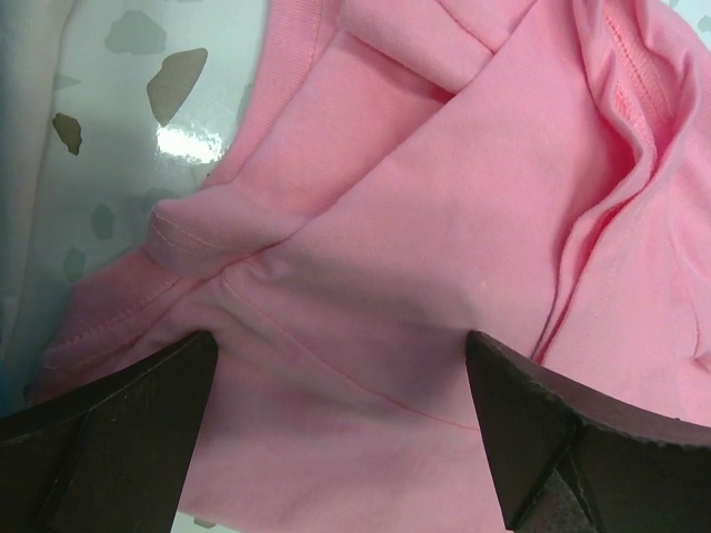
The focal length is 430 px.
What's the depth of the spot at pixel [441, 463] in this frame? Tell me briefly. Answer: The depth of the spot at pixel [441, 463] is 0.170 m.
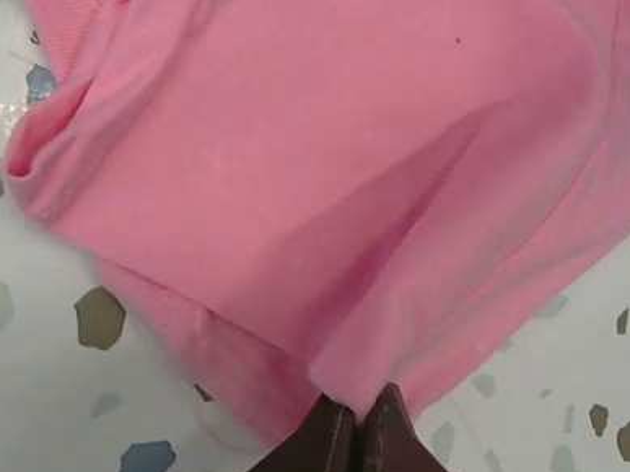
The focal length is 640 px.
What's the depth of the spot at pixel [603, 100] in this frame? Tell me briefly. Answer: The depth of the spot at pixel [603, 100] is 0.193 m.
